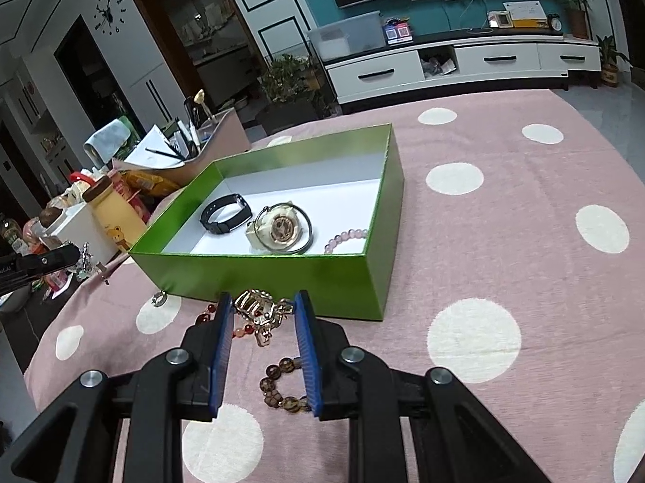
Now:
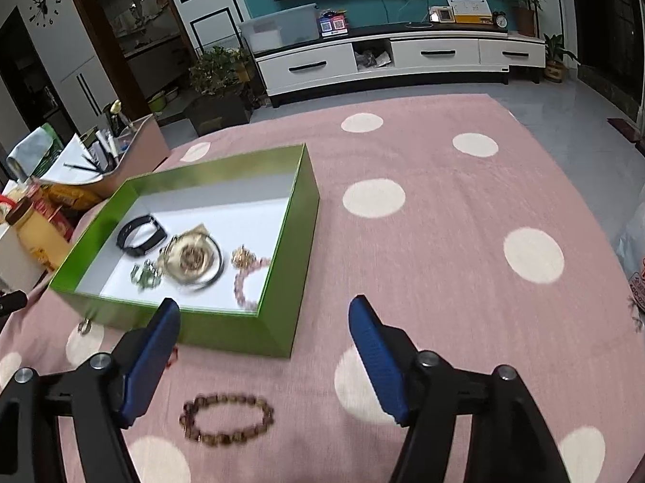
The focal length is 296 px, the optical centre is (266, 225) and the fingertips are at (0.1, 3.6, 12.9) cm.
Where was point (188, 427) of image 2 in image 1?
[268, 392]
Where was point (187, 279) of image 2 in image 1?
[277, 248]
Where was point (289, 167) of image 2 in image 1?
[377, 146]
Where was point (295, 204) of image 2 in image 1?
[387, 176]
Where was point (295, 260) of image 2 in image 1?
[389, 227]
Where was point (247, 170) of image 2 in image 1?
[335, 151]
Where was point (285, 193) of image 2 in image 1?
[372, 174]
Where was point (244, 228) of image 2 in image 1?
[333, 206]
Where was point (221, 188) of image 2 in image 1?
[309, 169]
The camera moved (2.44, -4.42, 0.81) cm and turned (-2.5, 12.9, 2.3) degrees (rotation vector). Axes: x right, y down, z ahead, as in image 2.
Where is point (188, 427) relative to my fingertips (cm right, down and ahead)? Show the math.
Match in image 1: (268, 392)
Lens distortion: too large to triangulate
Depth ≈ 18.7 cm
Right of the camera ≈ -6.2 cm
Down from the camera ≈ 16.0 cm
Offset = (right, down, depth) − fingertips = (-6.2, 16.0, 18.7) − (0.1, 3.6, 12.9) = (-6.3, 12.4, 5.8) cm
If I closed now, would that point be between the fingertips? no
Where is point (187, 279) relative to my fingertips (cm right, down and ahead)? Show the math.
Match in image 1: (277, 248)
Lens distortion: small
Corrected for the turn = (277, 248) rotated by (2.5, -12.9, -2.3) degrees = (210, 236)
Parallax in y = 236 − 279 = -43 px
Pixels from centre = 236 − 225 = 11 px
Depth = (focal length × move down − pixels from centre × move ahead) ÷ parallax = (296 × (-4.42) − 11 × 0.81) ÷ (-43) = (-1308.32 − 8.91) ÷ (-43) = -1317.23 ÷ (-43) = 30.6 cm
Right of the camera ≈ -8.5 cm
Down from the camera ≈ 5.9 cm
Offset = (right, down, depth) − fingertips = (-8.5, 5.9, 30.6) − (0.1, 3.6, 12.9) = (-8.6, 2.3, 17.7) cm
If I closed now, would that point be between the fingertips? no
